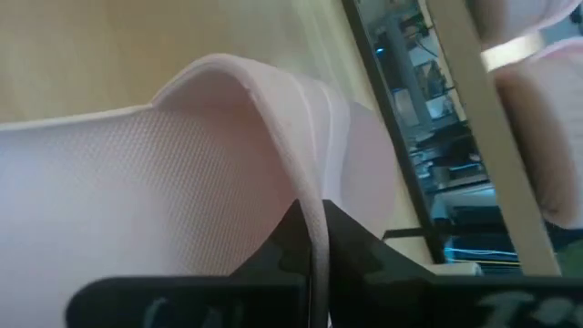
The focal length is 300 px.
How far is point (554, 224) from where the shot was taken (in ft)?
0.401

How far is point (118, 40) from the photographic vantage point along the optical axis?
155 mm

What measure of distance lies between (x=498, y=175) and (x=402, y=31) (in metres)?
3.025

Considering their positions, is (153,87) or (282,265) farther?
(153,87)

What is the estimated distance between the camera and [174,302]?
3.5 cm

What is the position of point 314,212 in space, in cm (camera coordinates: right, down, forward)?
(0.7, 1.5, 9.0)

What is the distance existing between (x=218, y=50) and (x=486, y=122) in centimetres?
17.5

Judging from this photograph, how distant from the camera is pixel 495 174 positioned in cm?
12.6

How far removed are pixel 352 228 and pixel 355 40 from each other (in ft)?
1.557

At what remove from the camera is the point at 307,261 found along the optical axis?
0.063 metres

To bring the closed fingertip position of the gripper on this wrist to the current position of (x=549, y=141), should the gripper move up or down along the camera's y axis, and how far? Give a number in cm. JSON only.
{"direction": "up", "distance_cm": 2.7}

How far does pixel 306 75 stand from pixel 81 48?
215 mm

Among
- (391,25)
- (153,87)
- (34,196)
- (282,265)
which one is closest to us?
(282,265)

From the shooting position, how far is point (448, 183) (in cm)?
342.9

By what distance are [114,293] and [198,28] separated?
8.10 inches

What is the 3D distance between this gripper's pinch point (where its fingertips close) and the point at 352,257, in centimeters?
4.3

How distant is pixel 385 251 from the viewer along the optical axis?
68 mm

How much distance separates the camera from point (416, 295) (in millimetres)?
41

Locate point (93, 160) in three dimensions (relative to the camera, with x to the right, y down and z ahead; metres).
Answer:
(-0.075, -0.001, 0.112)

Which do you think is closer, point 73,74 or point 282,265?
point 282,265

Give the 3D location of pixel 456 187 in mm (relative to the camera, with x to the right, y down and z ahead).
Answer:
(1928, 267, 3424)

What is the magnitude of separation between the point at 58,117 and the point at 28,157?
0.083ft

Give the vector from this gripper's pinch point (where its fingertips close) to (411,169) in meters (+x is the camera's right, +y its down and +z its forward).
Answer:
(0.195, -0.010, 0.395)

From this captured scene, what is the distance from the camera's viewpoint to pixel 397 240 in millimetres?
401

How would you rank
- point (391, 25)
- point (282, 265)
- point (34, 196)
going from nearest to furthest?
point (282, 265)
point (34, 196)
point (391, 25)

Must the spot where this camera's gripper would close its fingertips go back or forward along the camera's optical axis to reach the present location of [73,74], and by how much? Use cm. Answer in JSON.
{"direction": "forward", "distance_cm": 2.3}

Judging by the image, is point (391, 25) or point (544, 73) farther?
point (391, 25)
